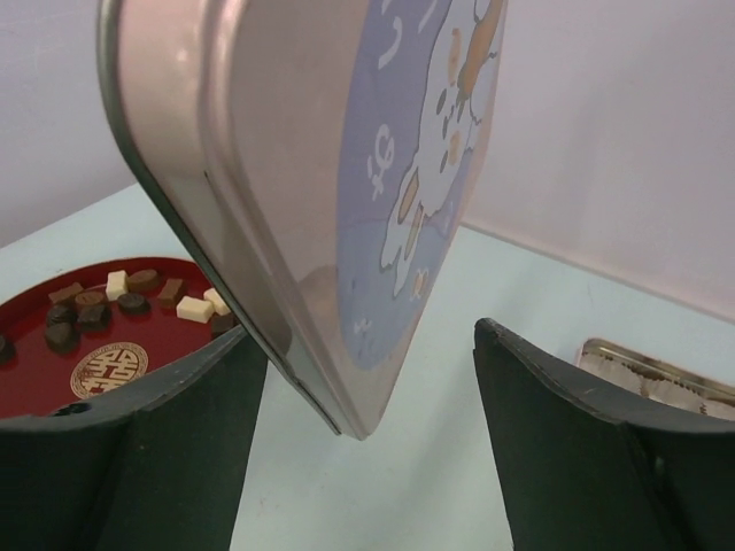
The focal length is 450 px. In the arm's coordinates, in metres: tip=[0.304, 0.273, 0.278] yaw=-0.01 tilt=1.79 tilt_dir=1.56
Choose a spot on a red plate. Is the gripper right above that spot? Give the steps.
Red plate: pixel (41, 381)
Where the gripper would land: below the image
Offset right in the image ≈ -0.319 m
Offset up in the image ≈ 0.168 m
Image right, in the arm's axes = (cos(yaw), sin(yaw)) = (cos(-0.01), sin(-0.01)) = (1.000, -0.010)
Image up, in the arm's axes = (-sin(yaw), cos(yaw)) = (0.010, 1.000)
Move = offset right * image right + offset up * image up = -0.319 * (1.000, -0.010) + 0.168 * (0.010, 1.000) = (-0.317, 0.171) m
Goal = tip + move = (0.304, 0.273) + (-0.317, 0.171) = (-0.013, 0.444) m
Length of the move = sqrt((-0.317)^2 + 0.171^2) = 0.360 m
Lined up (within 0.02 m)? 0.360 >= 0.02, so no
